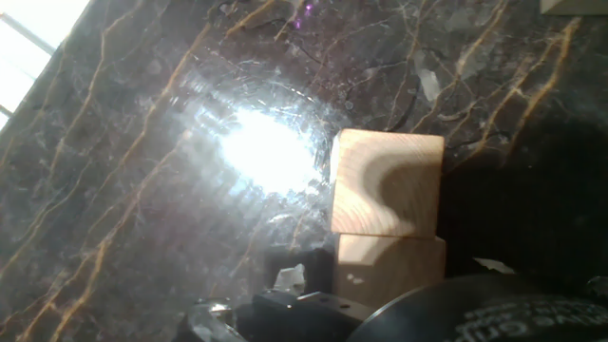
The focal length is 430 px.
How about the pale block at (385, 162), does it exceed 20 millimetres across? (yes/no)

yes

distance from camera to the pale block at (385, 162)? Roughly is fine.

approx. 196 millimetres

